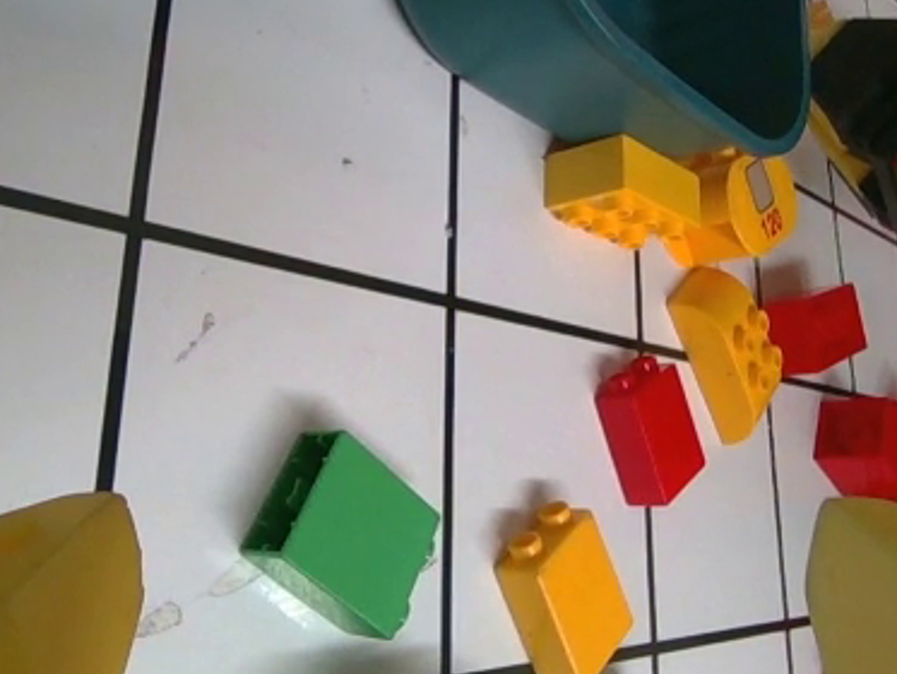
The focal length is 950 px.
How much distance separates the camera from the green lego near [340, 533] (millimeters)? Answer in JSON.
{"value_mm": 211}
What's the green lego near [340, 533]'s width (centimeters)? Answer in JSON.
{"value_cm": 4.2}
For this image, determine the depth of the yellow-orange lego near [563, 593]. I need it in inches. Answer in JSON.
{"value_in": 10.3}
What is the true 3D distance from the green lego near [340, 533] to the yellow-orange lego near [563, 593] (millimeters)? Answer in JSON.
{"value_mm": 83}
